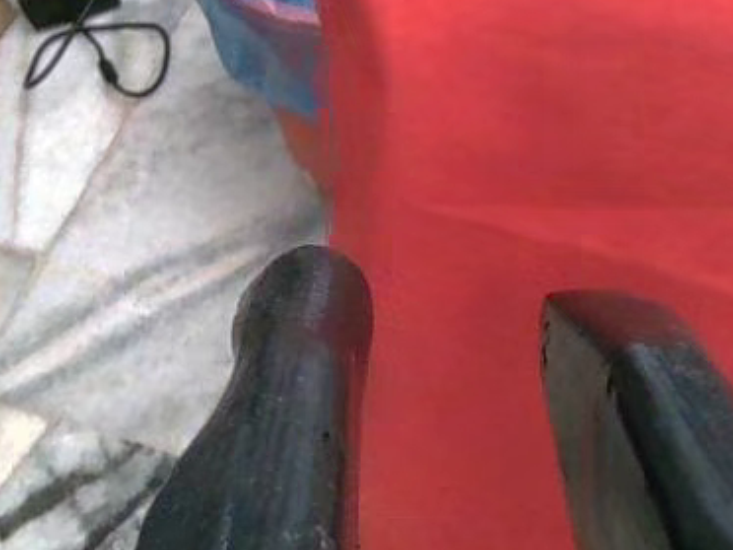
The difference in camera distance, pixel (8,73) minus pixel (265,288), is 0.747 m.
The camera is separated from pixel (221,42) by 0.541 m.
The z-distance from the camera to pixel (253,365) is 0.072 m.
From the lens, pixel (123,533) is about 0.601 m away.
Pixel (123,533) lies at a distance from pixel (221,42) of about 0.363 m.
